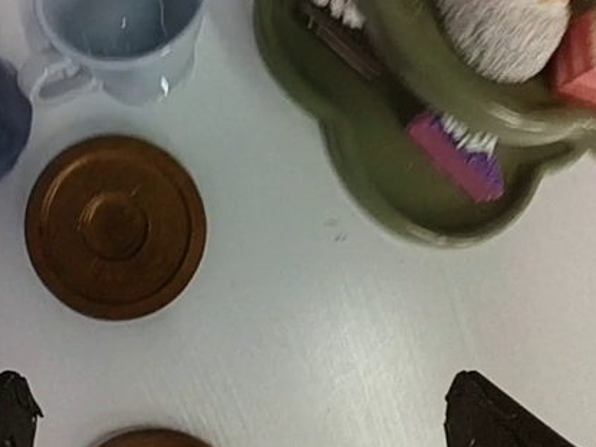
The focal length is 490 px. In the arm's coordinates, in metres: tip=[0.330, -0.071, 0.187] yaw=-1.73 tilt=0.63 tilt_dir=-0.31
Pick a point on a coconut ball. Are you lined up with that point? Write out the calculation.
Coconut ball: at (504, 26)
Spot straight below the gripper: (208, 300)
Gap right in the picture ≈ 0.102 m
Gap up in the picture ≈ 0.111 m
Picture right, in the arm's axes = (cos(yaw), sin(yaw)) = (cos(-1.73), sin(-1.73)) = (-0.159, -0.987)
Picture up, in the arm's axes = (-sin(yaw), cos(yaw)) = (0.987, -0.159)
Move = gap right × picture right + gap up × picture up = 0.102 × (-0.159, -0.987) + 0.111 × (0.987, -0.159) = (0.093, -0.118) m
Target = tip + move = (0.330, -0.071) + (0.093, -0.118) = (0.423, -0.189) m
Length of the move = √(0.093² + (-0.118)²) = 0.150 m
Lined up (within 0.02 m)? 0.150 ≥ 0.02, so no
